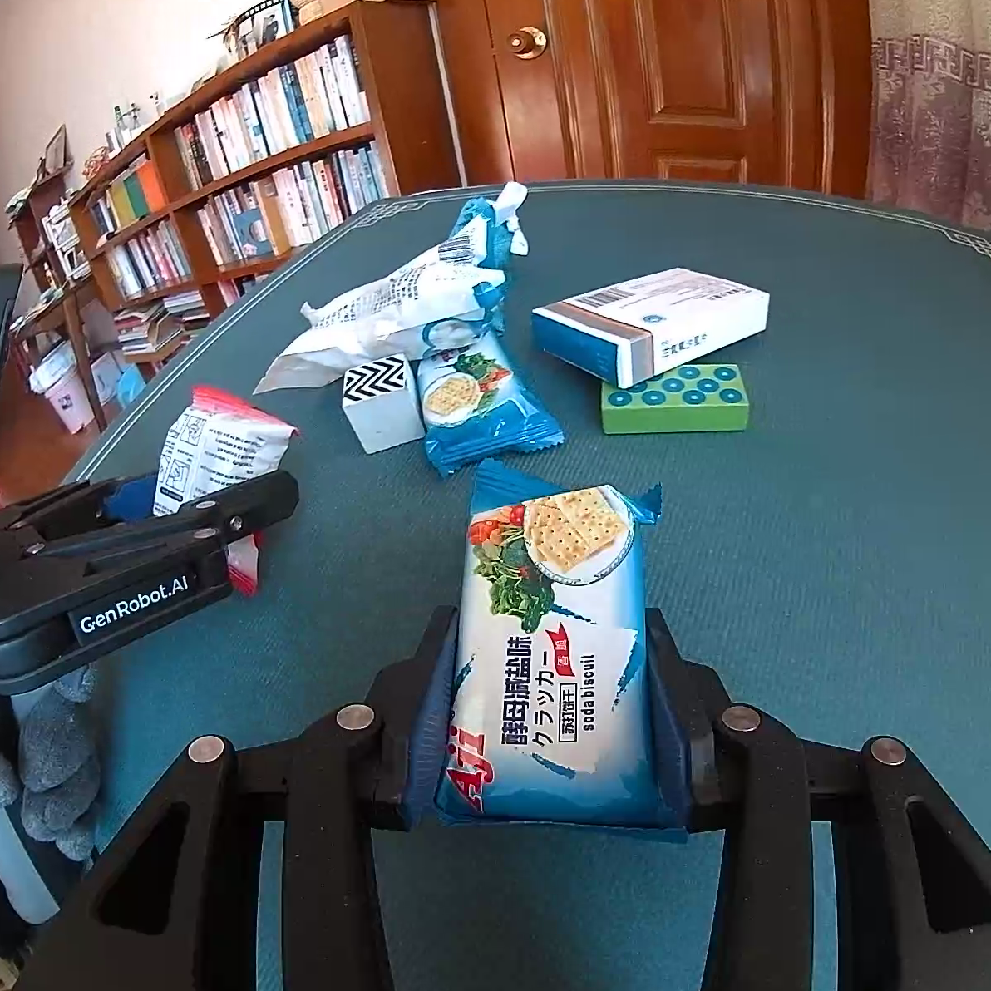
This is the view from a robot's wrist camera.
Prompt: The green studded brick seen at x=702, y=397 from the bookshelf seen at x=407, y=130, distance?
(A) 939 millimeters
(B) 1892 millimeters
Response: A

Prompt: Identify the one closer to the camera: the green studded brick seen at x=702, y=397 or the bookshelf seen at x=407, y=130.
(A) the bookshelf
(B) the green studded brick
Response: B

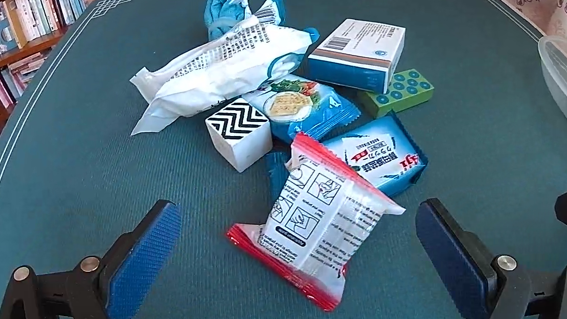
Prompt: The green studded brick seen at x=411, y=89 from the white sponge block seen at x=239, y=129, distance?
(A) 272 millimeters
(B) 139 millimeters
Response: B

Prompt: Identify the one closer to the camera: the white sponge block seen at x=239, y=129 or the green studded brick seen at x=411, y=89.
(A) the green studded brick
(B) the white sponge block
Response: B

